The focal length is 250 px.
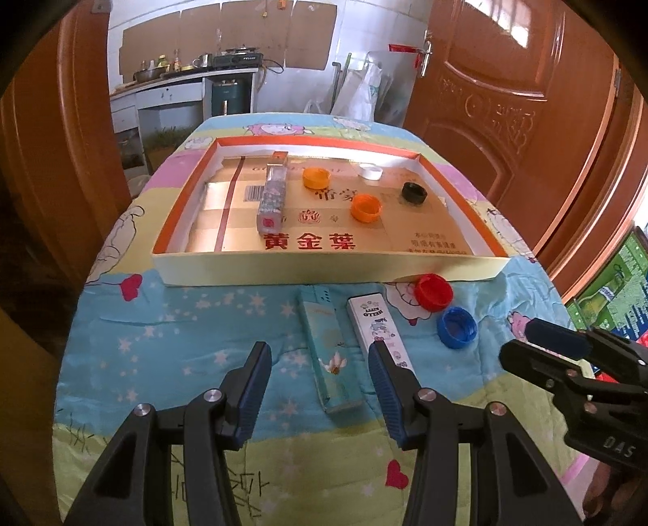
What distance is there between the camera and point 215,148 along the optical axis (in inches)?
10.67

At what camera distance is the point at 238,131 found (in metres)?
0.391

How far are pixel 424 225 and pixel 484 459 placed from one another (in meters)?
0.235

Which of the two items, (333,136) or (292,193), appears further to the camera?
(333,136)

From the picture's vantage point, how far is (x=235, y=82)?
1.169 metres

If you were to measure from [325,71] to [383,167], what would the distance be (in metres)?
1.912

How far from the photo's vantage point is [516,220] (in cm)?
50.7

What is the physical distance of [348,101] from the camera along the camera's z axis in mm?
1187

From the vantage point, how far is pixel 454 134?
671 millimetres

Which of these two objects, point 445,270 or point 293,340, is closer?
point 293,340

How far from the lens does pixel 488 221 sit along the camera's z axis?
11.80 inches

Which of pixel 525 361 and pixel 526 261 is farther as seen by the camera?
pixel 526 261

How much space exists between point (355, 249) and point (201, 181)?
17.7cm

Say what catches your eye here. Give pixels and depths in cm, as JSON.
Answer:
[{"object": "red cap", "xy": [434, 291], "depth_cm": 18.3}, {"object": "black cap", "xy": [414, 192], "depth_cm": 27.4}, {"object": "white cap", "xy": [371, 172], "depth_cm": 27.9}, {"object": "shallow orange-rimmed box", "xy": [324, 271], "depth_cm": 16.8}, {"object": "blue cap", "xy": [457, 327], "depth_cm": 16.8}, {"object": "white Hello Kitty lighter", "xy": [377, 328], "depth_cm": 15.2}]

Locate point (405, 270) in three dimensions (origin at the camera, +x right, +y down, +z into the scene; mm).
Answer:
(62, -9, 179)

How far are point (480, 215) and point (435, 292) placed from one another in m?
0.217

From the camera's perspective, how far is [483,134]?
0.545 meters

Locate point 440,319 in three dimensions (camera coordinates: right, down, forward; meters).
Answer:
(0.086, 0.027, 0.163)
